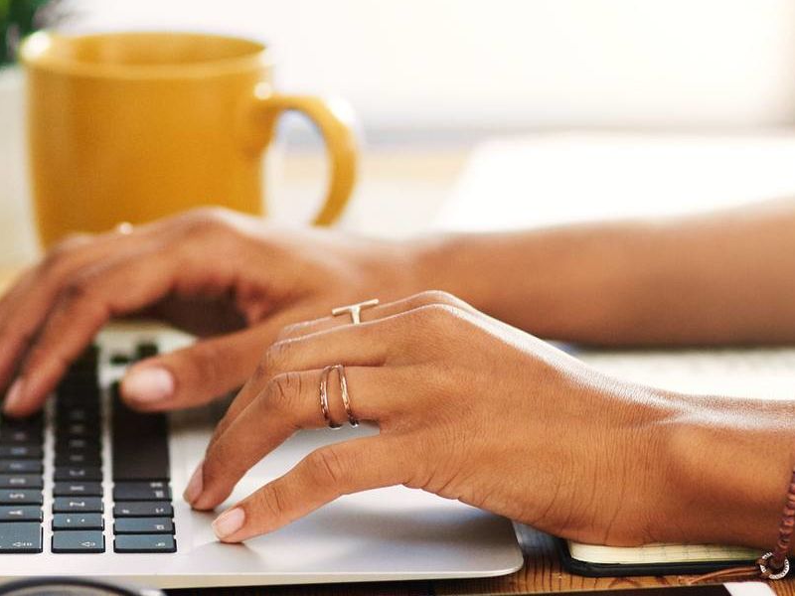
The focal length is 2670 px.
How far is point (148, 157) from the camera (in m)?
0.990
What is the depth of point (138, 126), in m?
0.985
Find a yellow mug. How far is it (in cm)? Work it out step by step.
Location: (161, 127)
Edges: (30, 127), (352, 131)
Apparent size = √((352 - 30)² + (131 - 127)²) = 322 px
Actual size ≈ 12.0 cm
Depth = focal length × actual size / apparent size = 2670 × 12.0 / 322 = 99.5 cm
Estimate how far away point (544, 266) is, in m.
0.924
